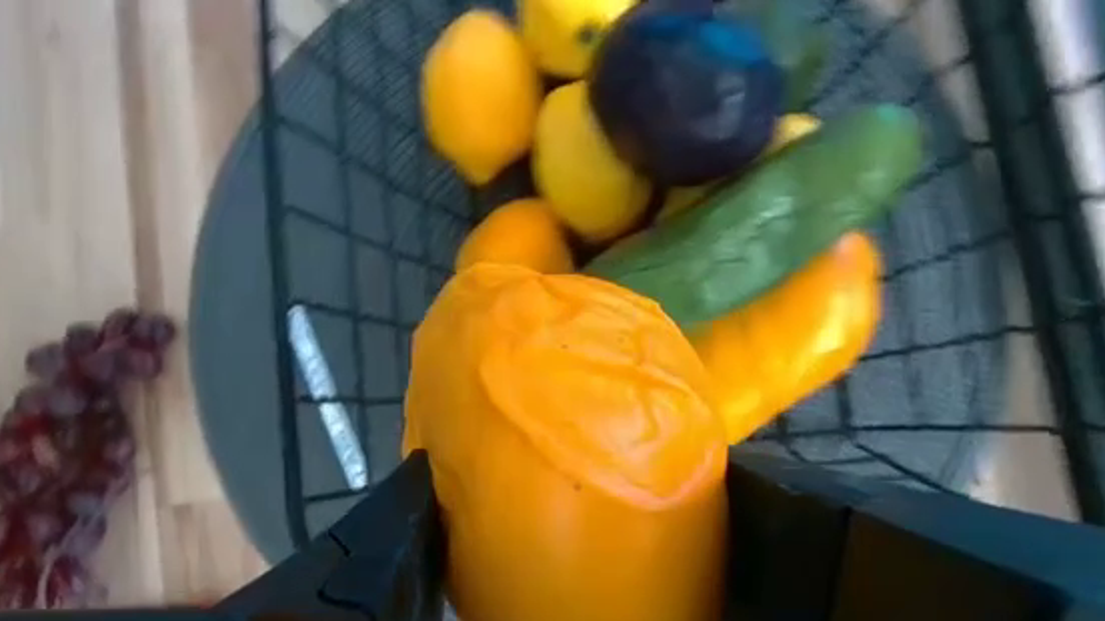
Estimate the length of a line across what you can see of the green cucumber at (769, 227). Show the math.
Real size ≈ 3.4 cm
Opposite edges: (741, 178), (794, 270)
Apparent size = √((794 − 741)² + (270 − 178)²) = 106 px
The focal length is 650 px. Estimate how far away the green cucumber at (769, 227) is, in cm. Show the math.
Distance = focal length × real size / apparent size = 650 × 3.4 / 106 = 20.8 cm
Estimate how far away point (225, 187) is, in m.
0.336
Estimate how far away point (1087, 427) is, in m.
0.251
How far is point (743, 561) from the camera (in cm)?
7.6
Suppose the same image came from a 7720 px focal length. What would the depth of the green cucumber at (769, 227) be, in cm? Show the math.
Distance = focal length × real size / apparent size = 7720 × 3.4 / 106 = 247.6 cm
